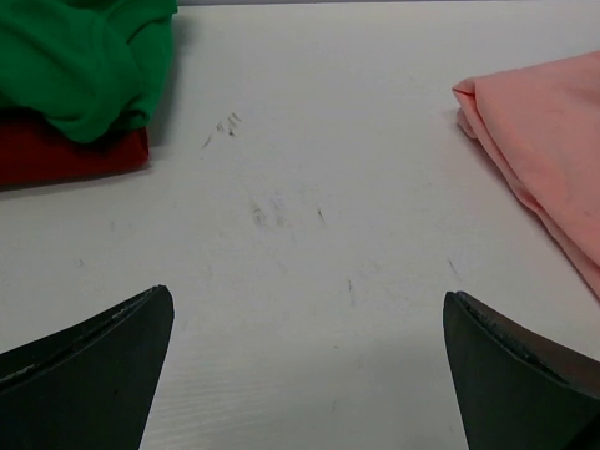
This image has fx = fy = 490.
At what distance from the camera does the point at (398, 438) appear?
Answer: I'd estimate 22.1 centimetres.
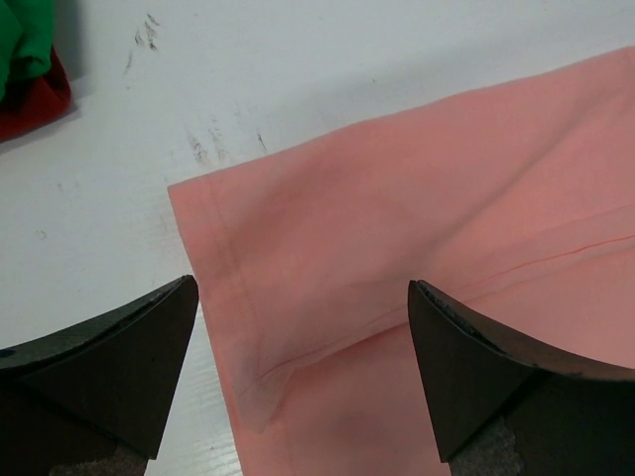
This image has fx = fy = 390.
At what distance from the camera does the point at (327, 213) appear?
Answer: I'd estimate 23.0 centimetres.
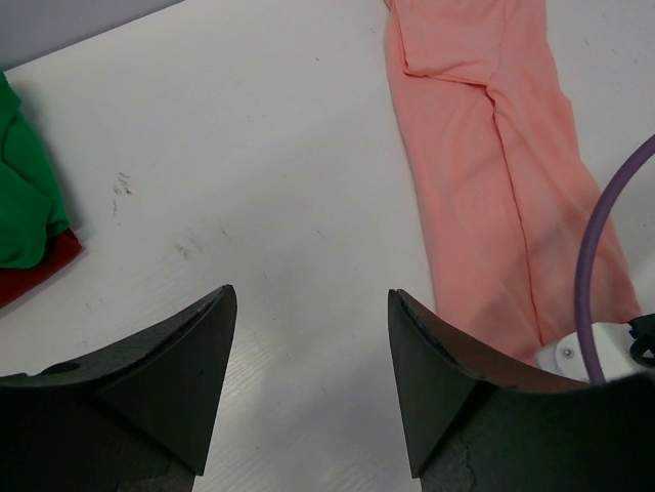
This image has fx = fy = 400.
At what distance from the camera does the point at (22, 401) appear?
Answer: I'd estimate 4.7 centimetres.
